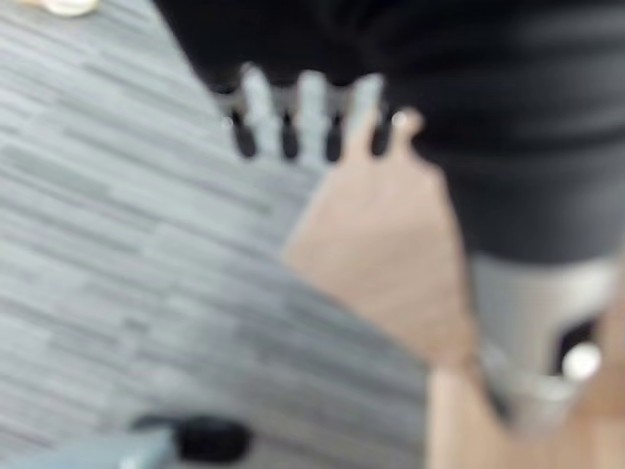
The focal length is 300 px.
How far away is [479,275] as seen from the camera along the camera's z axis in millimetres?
105

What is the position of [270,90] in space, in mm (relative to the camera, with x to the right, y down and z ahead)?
(-20, -67, 125)

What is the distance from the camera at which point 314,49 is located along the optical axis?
0.259ft

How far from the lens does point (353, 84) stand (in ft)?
0.315

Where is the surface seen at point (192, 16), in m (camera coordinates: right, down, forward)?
(-0.031, -0.059, 0.075)

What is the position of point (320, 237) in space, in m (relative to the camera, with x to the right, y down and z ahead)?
(0.003, -0.023, 0.423)

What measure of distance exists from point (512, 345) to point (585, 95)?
0.082m

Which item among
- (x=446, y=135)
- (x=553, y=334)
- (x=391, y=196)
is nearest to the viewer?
(x=446, y=135)

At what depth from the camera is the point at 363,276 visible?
44.1cm

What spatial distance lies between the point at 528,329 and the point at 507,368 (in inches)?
1.17

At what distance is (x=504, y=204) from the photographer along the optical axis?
8.5cm

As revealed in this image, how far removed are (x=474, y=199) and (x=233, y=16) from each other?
0.082 m

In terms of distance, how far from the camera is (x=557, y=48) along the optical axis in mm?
51

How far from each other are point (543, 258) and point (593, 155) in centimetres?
2.8

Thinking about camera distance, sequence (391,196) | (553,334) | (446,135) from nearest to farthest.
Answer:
(446,135), (553,334), (391,196)

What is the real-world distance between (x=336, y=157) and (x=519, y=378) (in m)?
0.126

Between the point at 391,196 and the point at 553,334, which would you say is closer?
the point at 553,334

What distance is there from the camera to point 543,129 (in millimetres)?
75

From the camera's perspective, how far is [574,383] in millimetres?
124

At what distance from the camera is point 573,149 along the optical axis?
0.076m

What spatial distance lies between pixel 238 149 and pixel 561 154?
127 millimetres

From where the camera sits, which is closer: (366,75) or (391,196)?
(366,75)

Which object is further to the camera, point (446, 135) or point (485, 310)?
point (485, 310)
